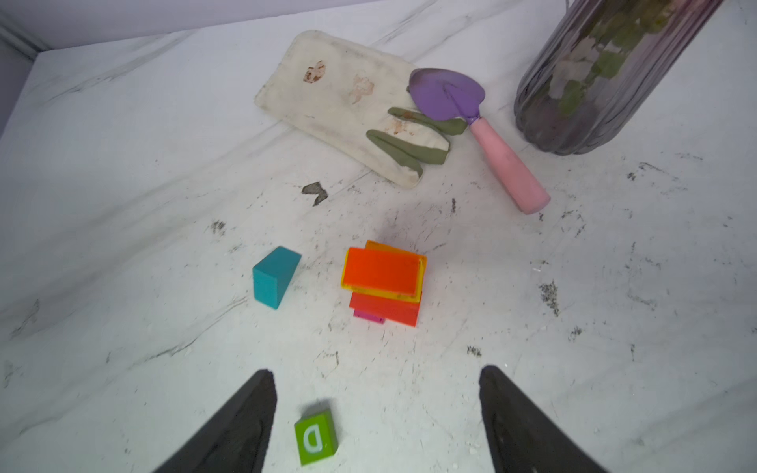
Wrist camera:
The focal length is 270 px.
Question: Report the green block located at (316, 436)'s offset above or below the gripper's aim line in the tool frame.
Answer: 159 mm down.

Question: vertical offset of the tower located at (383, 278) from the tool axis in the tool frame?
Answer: 24 mm down.

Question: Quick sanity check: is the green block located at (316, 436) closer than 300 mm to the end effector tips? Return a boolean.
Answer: True

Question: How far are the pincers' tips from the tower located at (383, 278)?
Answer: 91 mm.

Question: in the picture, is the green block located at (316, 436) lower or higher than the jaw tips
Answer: Lower.

